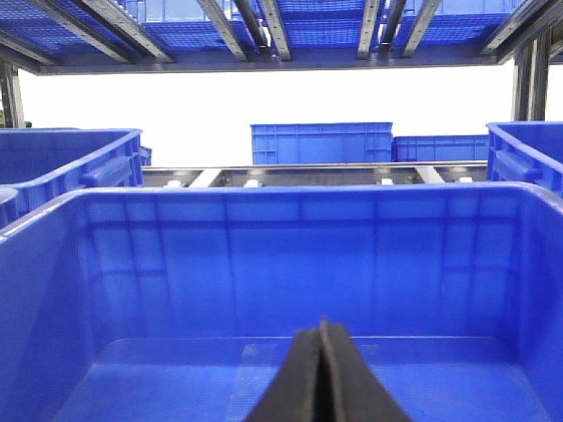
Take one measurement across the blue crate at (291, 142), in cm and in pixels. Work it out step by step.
True size ≈ 42.5 cm
Edge pixels: (253, 144), (391, 142)
Apparent size = √((391 - 253)² + (144 - 142)²) = 138 px
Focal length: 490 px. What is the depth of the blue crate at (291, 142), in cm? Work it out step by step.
Distance = focal length · true size / apparent size = 490 · 42.5 / 138 = 150.9 cm
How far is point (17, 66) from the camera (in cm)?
196.2
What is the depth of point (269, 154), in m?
1.530
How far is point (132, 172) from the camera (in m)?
0.726
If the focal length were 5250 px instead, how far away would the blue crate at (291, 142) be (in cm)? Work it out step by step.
Distance = focal length · true size / apparent size = 5250 · 42.5 / 138 = 1616.8 cm
